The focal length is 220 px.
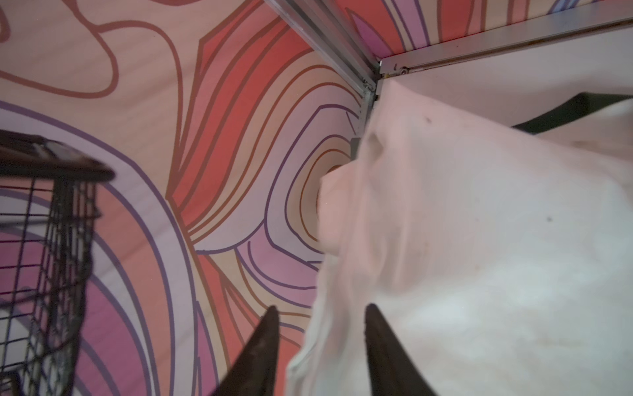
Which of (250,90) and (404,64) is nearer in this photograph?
(250,90)

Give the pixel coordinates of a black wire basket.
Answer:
(45, 240)

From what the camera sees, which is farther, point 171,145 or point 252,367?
point 171,145

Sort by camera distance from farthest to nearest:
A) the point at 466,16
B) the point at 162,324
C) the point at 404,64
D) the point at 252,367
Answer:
the point at 404,64 > the point at 466,16 > the point at 162,324 > the point at 252,367

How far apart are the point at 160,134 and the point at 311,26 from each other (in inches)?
7.92

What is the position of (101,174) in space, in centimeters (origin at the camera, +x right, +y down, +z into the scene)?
(-14.9, -1.3, 15.2)

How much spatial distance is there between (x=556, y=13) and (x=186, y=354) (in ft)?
1.539

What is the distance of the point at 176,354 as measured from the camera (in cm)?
20.7

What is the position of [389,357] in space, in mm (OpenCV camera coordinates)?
(22, 46, 67)

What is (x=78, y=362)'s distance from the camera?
15.8cm

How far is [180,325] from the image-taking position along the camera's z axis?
0.206 meters

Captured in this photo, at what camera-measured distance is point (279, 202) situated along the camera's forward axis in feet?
0.897

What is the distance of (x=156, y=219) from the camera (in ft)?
0.594

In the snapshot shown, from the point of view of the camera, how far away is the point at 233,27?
20.6 cm

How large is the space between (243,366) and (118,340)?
18.4 cm

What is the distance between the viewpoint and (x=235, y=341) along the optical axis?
25.2 centimetres

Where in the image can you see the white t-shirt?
(480,240)

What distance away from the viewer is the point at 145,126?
168 millimetres

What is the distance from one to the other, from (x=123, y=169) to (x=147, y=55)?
8.0 cm
